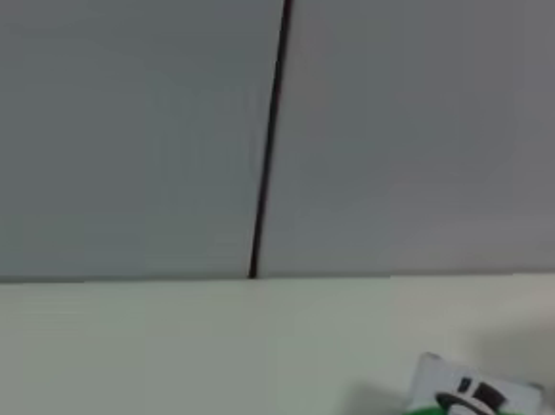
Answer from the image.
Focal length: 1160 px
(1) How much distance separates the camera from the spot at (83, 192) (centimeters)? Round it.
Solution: About 56 cm.
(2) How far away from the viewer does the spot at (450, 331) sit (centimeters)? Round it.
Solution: About 60 cm.
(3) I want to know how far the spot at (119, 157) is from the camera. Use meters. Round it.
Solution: About 0.55 m.
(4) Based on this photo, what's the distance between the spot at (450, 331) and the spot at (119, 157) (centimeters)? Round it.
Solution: About 19 cm.
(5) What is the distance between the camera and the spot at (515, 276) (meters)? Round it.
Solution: About 0.65 m.
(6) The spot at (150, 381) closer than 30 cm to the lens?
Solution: No.
